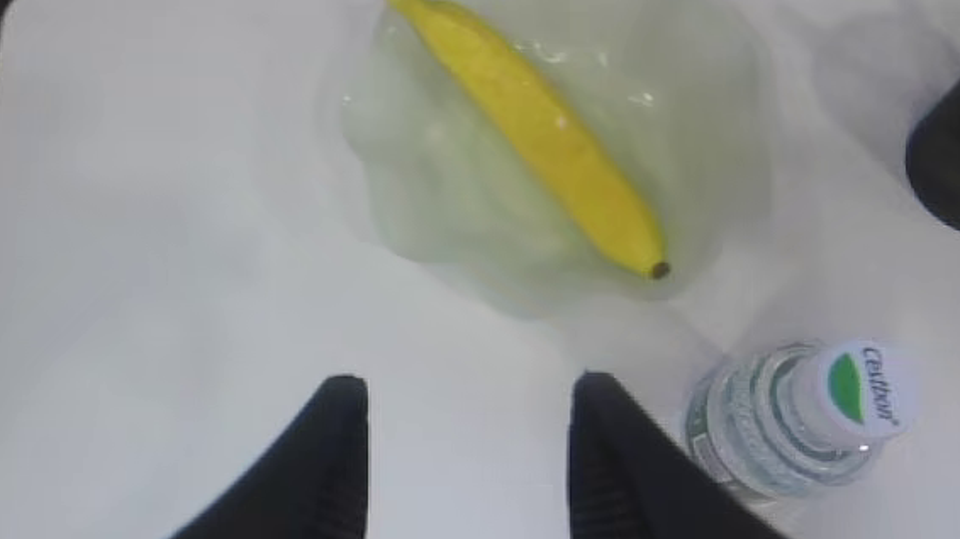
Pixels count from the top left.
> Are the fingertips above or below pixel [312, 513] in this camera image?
above
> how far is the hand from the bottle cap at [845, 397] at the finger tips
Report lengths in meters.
around 0.180 meters
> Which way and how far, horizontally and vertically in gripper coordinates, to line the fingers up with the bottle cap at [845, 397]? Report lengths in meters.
right: 0.116 meters, then down: 0.070 meters
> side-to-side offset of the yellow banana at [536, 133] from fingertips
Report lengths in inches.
right: 1.6 inches
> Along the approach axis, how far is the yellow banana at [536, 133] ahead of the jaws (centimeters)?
around 32.9 centimeters
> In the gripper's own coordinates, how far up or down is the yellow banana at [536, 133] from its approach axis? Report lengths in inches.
down: 1.8 inches
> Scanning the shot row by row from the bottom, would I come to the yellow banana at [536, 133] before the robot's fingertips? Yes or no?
no
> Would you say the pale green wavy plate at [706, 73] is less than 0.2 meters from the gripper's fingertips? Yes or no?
no
